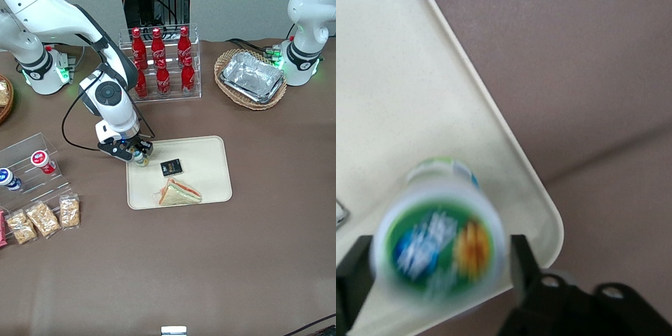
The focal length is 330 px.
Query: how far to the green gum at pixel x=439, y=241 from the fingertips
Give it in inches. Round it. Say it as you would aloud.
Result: one inch
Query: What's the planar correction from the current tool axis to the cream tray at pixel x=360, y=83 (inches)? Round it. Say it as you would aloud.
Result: left two inches and up three inches
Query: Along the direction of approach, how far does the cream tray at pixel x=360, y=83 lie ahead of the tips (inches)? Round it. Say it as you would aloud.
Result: three inches
